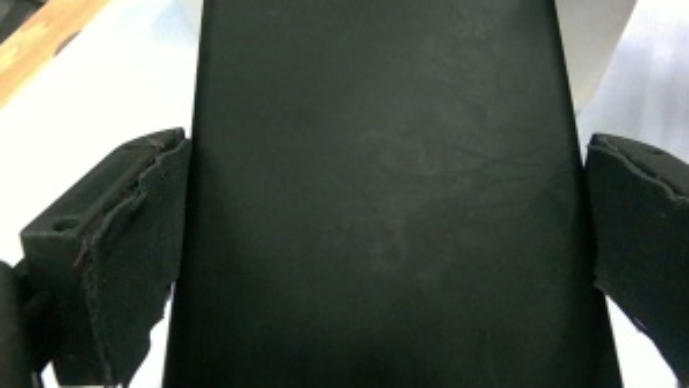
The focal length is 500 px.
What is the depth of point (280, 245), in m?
0.083
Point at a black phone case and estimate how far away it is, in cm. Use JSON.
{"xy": [389, 299], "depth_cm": 7.8}
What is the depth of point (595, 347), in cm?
7.8
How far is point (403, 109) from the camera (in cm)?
8.9
